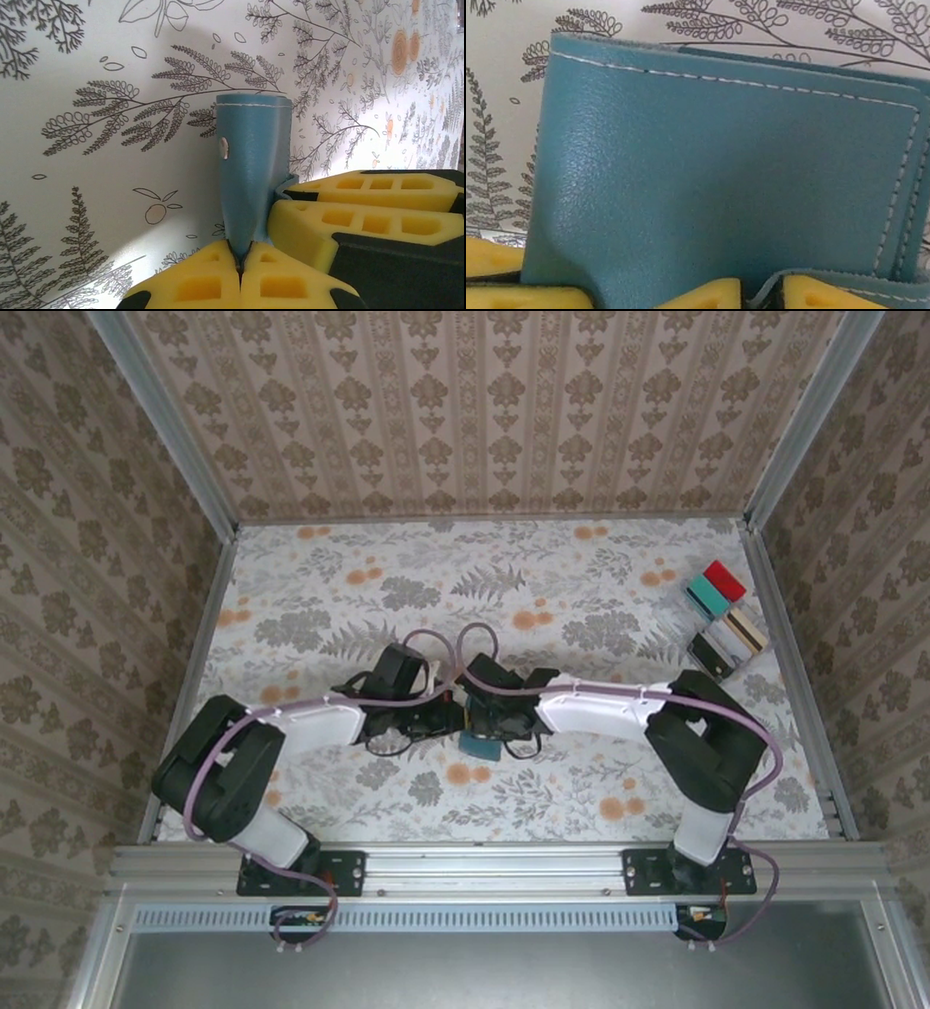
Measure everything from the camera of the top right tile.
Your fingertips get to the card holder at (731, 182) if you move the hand 0.6 centimetres left, 2.3 centimetres up and 0.7 centimetres forward.
